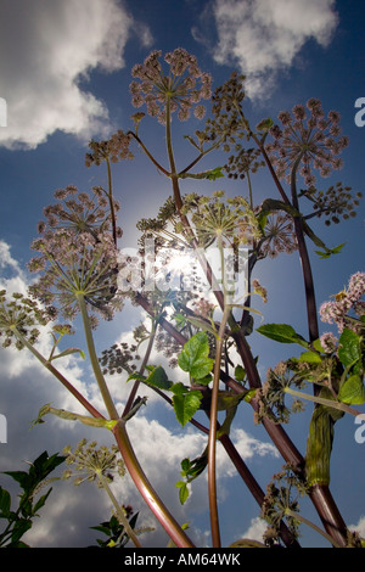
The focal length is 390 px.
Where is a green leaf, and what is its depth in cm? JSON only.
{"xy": [74, 418], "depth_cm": 65.5}
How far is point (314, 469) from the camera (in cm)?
59.0
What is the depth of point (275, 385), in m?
0.635
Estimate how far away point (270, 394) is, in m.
0.625
